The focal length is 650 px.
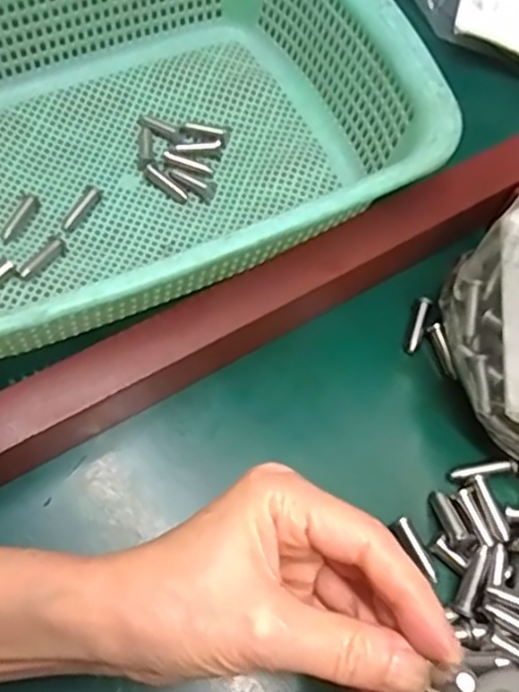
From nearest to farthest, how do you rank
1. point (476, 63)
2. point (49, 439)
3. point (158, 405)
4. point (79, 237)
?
point (49, 439) → point (158, 405) → point (79, 237) → point (476, 63)

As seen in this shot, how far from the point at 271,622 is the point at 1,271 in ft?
0.725

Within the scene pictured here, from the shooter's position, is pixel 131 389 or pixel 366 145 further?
pixel 366 145

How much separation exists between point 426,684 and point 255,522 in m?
0.067

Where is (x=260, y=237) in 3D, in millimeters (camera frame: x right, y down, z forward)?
(0, -46, 278)

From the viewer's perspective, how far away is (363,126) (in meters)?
0.369

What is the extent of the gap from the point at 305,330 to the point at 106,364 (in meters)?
0.113

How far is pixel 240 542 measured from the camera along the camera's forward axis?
209 mm

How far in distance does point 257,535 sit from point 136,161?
25.4 centimetres

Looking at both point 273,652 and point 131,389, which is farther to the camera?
point 131,389

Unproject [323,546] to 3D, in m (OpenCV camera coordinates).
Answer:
(0.019, 0.064, 0.211)

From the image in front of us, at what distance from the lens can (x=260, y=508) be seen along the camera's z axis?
214 millimetres

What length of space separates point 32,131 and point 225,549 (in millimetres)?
292

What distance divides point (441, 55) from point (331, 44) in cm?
13.3

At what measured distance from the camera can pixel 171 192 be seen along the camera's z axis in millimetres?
375

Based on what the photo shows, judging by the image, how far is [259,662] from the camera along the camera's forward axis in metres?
0.191

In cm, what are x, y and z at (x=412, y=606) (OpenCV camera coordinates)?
(4.5, 7.7, 20.0)

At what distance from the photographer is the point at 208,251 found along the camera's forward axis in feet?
0.894

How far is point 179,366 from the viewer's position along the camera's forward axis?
0.988ft

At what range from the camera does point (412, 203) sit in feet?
1.161

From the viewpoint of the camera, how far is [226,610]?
0.194 m

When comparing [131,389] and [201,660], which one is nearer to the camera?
[201,660]

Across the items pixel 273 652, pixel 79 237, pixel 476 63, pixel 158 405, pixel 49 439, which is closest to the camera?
pixel 273 652
